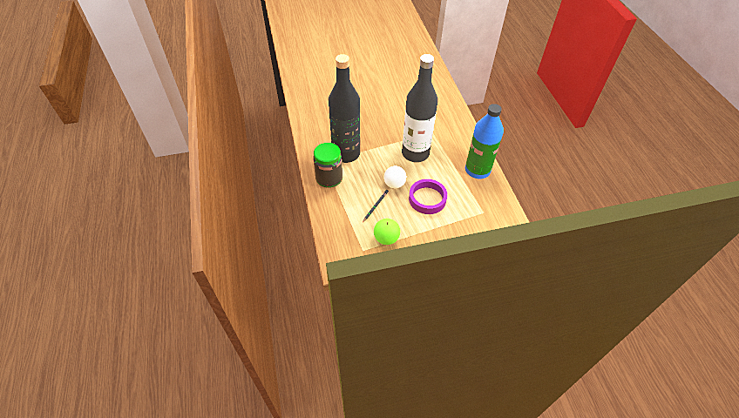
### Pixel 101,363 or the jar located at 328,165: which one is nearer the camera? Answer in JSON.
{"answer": "jar located at 328,165"}

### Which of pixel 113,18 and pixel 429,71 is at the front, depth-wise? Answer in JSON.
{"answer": "pixel 429,71"}

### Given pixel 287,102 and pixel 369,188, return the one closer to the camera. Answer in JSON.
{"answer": "pixel 369,188"}

